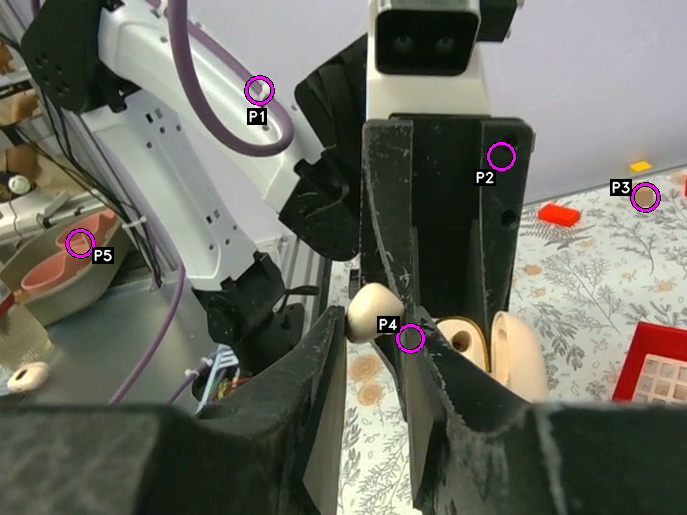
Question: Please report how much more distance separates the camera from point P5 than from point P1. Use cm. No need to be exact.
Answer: 63 cm

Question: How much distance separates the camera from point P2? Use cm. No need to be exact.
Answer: 21 cm

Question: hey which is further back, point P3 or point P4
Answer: point P3

